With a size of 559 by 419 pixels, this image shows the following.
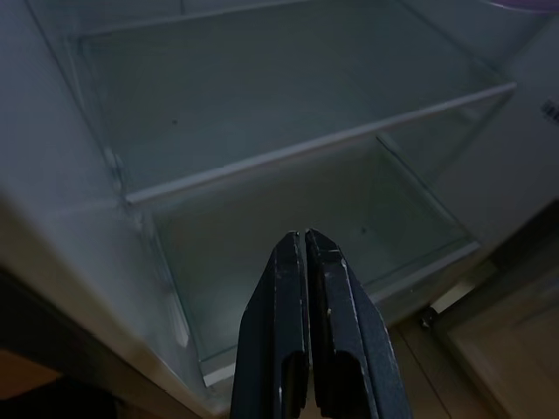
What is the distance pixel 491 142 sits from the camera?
0.474 meters

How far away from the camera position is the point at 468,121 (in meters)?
0.490

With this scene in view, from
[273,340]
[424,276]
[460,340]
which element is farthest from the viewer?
[460,340]

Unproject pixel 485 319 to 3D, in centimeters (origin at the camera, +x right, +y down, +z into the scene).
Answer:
(35.1, 19.6, 61.8)

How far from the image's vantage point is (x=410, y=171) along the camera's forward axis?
2.068 ft

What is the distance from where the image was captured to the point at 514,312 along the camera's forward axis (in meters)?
0.554

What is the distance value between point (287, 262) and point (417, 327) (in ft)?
2.590

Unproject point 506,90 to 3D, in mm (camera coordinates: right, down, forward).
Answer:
(258, -137, 412)

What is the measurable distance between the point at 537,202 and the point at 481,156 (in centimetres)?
9.1

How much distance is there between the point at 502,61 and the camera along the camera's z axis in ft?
1.388

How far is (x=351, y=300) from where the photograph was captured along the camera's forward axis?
0.075 meters

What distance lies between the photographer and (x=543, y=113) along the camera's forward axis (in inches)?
15.97

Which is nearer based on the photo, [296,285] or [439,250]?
[296,285]

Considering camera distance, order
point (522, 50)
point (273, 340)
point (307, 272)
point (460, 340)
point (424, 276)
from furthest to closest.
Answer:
point (460, 340), point (424, 276), point (522, 50), point (307, 272), point (273, 340)

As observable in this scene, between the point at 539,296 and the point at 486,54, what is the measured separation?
34.1cm

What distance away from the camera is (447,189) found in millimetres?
575

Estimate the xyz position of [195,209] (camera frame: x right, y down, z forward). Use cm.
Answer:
(-14.3, 0.4, 56.4)

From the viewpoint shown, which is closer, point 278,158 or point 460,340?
point 278,158

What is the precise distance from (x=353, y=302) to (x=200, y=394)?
40.7cm

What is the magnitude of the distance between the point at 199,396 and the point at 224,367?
0.139ft

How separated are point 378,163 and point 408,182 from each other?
7.4cm

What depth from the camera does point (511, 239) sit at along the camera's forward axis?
1.657ft
